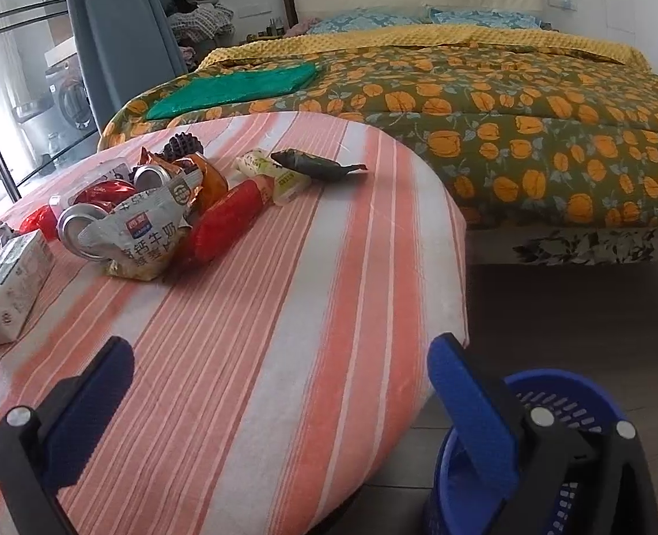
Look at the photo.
### Could you estimate how far the point at [460, 243] is from the camera? Tell me briefly.
The point at [460, 243] sits about 0.24 m away.

### Determine the additional camera distance of the point at [437, 15] over the point at [468, 195]. Tell me briefly.
by 1.19 m

### Estimate how far from the lens the point at [390, 14] is. Tell me briefly.
I'd estimate 1.67 m.

### depth from camera for the point at [479, 441]
Tell me briefly.
It's 0.08 m away.

### How far from the camera would you say the point at [419, 17] is? Tell me briefly.
Roughly 1.71 m.

### The point at [150, 10] is how far from the camera? Tell me briefly.
Roughly 1.46 m.

